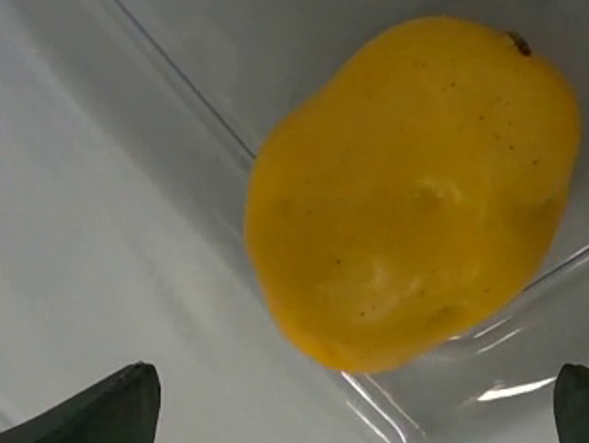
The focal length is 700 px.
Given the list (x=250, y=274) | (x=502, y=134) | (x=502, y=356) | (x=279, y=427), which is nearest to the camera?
(x=502, y=134)

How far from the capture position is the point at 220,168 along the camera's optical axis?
8.78 inches

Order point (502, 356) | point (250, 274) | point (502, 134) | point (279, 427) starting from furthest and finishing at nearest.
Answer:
1. point (279, 427)
2. point (250, 274)
3. point (502, 356)
4. point (502, 134)

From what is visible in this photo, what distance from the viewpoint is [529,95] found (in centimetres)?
13.2

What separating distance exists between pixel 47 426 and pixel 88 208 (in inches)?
5.85

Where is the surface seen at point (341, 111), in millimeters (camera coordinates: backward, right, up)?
(-144, 10, 22)

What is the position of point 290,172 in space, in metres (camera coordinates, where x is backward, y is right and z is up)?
(-0.152, -0.001, 0.010)

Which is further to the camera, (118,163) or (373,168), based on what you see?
(118,163)

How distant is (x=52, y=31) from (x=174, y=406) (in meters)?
0.139

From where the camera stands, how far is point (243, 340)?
0.802 ft

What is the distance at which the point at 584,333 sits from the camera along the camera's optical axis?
0.194m

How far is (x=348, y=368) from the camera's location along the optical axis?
0.565 feet

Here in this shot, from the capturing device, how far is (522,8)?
172 millimetres

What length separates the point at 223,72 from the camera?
21.0 cm

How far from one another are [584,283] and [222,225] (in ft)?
0.372

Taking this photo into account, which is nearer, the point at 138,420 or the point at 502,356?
the point at 138,420

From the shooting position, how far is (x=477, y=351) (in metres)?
0.210

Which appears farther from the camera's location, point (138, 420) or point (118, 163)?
point (118, 163)

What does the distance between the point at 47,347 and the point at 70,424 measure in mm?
188

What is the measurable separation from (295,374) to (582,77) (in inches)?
5.26

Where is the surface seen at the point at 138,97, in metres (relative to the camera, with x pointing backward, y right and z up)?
(-0.225, -0.047, 0.038)

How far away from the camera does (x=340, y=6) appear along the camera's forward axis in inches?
7.48

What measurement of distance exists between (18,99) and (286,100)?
0.316 ft
